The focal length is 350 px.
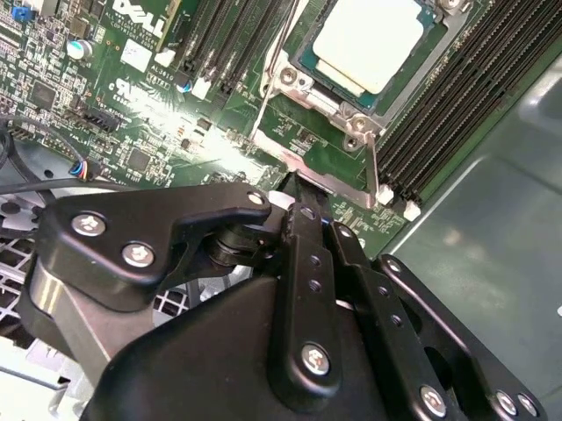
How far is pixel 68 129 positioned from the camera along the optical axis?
198mm

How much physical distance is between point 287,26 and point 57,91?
12.9 cm

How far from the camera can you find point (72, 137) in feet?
0.654

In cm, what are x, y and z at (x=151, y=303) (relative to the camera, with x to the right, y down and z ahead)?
(-2.8, 2.0, 7.5)

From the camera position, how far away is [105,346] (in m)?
0.063

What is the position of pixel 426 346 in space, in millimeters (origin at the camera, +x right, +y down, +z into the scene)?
(45, 43, 106)

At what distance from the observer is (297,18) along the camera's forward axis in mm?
170

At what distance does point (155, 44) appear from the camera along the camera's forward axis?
177 mm

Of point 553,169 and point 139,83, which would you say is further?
point 139,83

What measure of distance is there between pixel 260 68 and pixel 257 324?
0.146m

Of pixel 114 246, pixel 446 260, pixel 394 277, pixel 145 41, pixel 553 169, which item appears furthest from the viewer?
pixel 446 260

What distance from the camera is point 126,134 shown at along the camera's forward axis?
19.9 cm

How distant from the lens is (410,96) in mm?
187

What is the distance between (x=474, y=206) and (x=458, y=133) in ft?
0.139

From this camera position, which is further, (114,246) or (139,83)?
(139,83)

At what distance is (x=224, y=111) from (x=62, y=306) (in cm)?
14.5

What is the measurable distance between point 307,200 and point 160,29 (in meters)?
0.116

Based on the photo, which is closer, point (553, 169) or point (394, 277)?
point (394, 277)

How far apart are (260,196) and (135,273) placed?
2.52 inches

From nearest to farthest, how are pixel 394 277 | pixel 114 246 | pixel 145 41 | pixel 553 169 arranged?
pixel 114 246
pixel 394 277
pixel 553 169
pixel 145 41

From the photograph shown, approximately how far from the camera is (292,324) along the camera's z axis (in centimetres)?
7.0

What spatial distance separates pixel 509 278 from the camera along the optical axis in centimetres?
24.1

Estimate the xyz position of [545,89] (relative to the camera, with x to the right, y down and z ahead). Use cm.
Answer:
(14.2, -6.4, 18.3)
